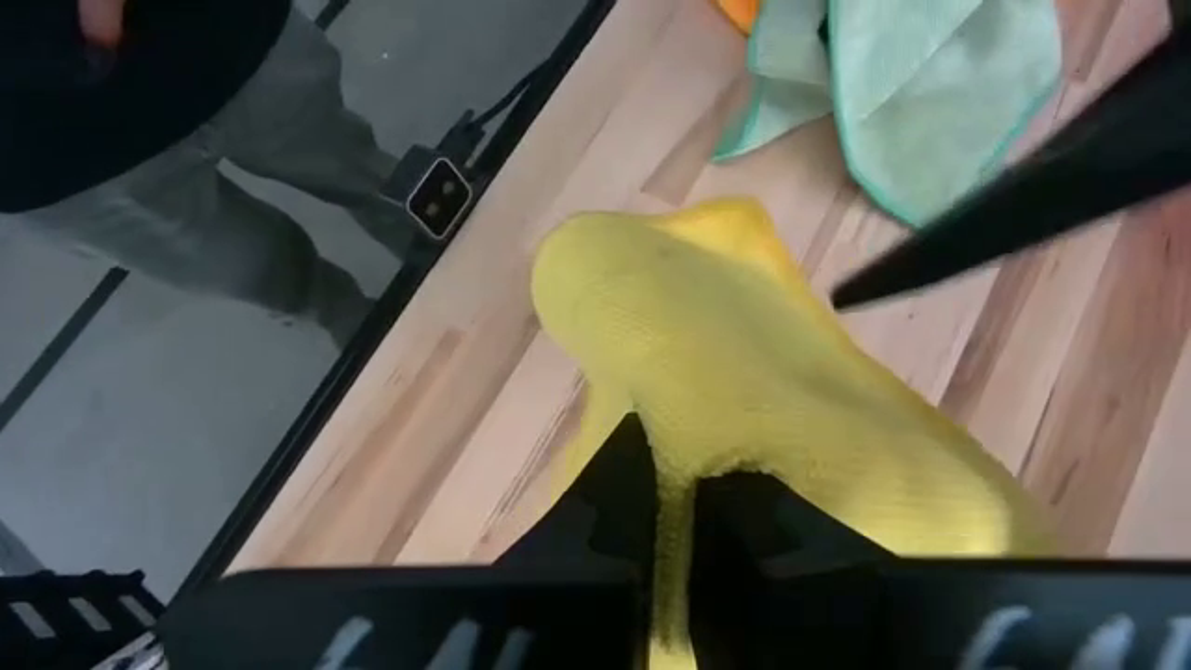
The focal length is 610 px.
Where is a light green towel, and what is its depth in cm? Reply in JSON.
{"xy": [933, 80], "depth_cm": 36.7}
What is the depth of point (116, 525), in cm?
135.5
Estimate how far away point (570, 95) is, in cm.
44.1
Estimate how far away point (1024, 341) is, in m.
0.315
